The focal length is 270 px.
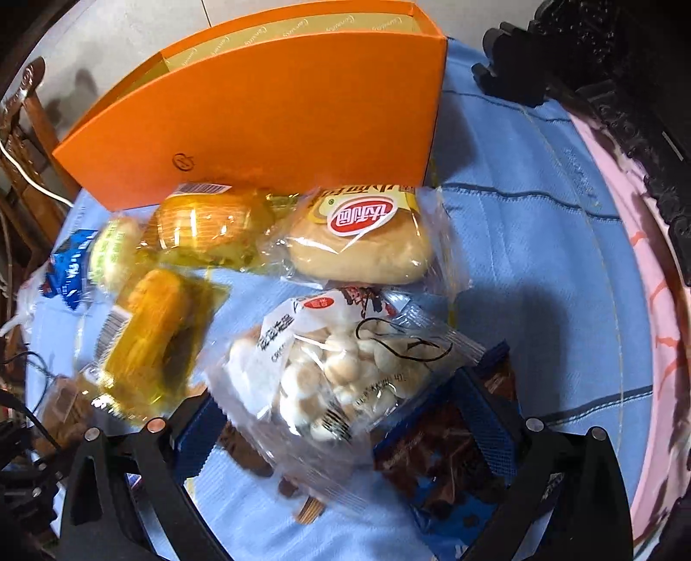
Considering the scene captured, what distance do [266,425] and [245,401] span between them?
12mm

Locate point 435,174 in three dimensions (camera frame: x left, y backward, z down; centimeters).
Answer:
(-6.6, -17.7, -8.9)

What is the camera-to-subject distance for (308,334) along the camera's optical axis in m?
0.097

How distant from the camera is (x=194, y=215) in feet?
0.439

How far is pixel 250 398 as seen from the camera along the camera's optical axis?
85mm

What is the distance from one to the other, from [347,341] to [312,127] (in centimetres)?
11.0

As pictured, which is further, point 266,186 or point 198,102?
point 266,186

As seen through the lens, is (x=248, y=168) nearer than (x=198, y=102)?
No

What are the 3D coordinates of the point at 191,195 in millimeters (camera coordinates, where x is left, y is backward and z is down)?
(100, -141, -63)

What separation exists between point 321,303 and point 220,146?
12.0 cm

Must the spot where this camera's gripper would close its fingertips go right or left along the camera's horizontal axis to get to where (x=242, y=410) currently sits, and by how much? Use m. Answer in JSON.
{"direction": "left", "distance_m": 0.038}

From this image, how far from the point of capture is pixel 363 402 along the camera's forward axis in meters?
0.088

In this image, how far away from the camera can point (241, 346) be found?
0.096 m

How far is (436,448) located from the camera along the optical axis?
0.322 ft

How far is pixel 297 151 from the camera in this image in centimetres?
13.8

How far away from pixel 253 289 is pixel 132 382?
0.309 ft

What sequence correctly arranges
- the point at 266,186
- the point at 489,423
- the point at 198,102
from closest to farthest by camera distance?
the point at 489,423 → the point at 198,102 → the point at 266,186

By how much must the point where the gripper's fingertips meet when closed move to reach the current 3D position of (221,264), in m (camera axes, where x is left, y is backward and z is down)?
(0.081, -0.026, -0.055)

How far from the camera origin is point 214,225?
0.133 metres

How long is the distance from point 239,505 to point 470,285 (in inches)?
7.62

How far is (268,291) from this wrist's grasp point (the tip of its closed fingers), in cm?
6.8

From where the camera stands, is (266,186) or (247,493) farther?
(266,186)

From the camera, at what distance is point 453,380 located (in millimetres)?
103

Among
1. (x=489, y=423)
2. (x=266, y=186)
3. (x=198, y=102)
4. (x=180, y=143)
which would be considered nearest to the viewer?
(x=489, y=423)

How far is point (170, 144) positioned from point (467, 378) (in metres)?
0.214

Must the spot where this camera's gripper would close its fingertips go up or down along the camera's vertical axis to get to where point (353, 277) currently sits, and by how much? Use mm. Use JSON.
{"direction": "up", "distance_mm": 43}

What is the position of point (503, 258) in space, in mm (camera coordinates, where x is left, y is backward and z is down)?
(-102, -152, -23)
